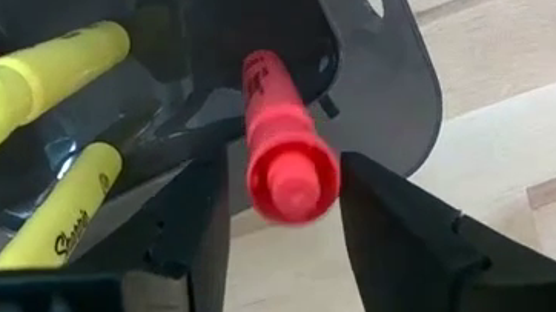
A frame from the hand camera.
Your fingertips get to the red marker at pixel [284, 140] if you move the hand 3 millimeters to the left, 13 millimeters up and 11 millimeters back.
